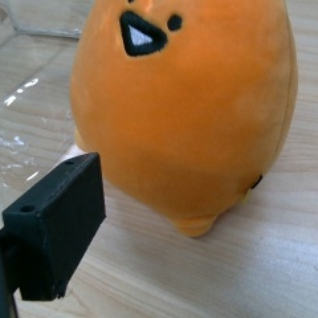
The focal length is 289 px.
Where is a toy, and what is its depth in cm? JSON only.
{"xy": [188, 110], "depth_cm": 11.2}
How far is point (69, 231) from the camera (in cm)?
7.4
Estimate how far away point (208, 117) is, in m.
0.112
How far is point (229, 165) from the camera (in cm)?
12.4
